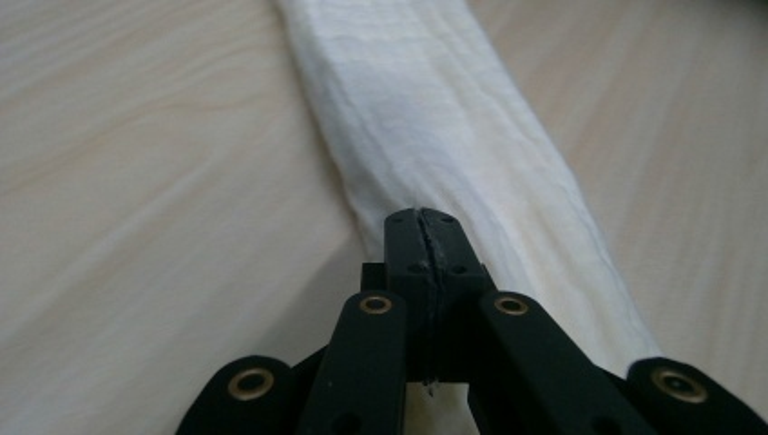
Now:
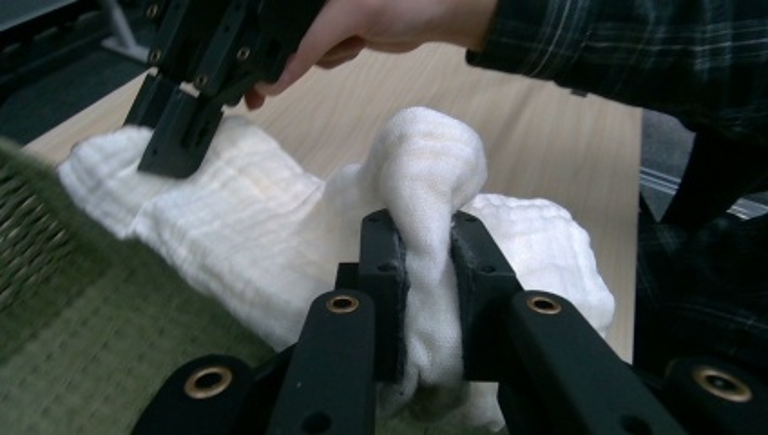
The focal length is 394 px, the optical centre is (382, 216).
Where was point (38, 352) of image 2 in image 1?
out of view
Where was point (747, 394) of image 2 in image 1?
on the gripper
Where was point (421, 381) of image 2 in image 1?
moved
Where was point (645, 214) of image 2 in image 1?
out of view
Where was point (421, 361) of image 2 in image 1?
moved
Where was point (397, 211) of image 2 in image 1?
moved
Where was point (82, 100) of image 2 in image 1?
out of view
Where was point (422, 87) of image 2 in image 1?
out of view
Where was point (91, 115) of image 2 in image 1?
out of view
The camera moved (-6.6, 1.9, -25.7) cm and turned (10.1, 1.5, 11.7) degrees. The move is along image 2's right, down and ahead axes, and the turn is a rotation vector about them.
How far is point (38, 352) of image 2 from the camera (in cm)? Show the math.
Same point in image 1: out of view, so can't triangulate
Depth ≈ 27.4 cm
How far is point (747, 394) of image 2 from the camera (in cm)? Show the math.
Same point in image 1: it moves with the camera, so can't triangulate
Depth ≈ 5.3 cm
